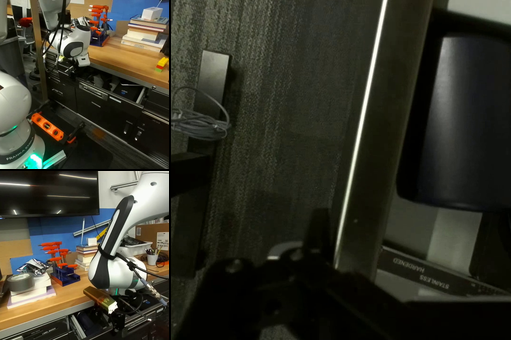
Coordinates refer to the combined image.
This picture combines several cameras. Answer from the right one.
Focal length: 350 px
In this image, the depth of the dk navy cylinder at x=472, y=123 is roughly 0.151 metres.
Of pixel x=392, y=320 and the floor at x=286, y=118, the one with the larger depth is the floor at x=286, y=118.
Of pixel x=328, y=163 and pixel x=487, y=128, nearest the camera position is pixel x=487, y=128.
The estimated depth of pixel x=203, y=32 from the camera is 0.971 metres.
